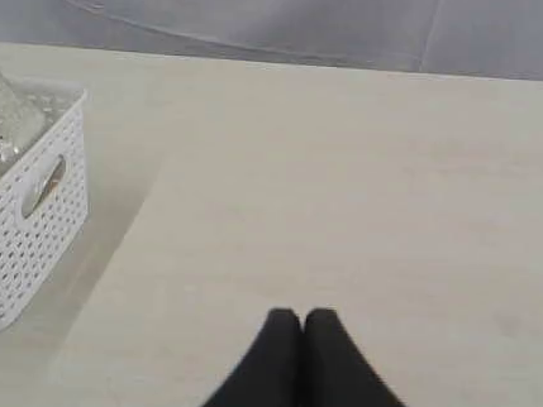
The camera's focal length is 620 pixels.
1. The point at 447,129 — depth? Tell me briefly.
I'd estimate 55.7cm.
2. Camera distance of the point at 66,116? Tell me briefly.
I'd say 37.4cm.
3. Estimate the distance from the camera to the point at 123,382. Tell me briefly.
Depth: 32.4cm.
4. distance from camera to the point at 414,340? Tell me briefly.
Maybe 35.0cm.
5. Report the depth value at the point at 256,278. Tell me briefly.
38.9cm or so.
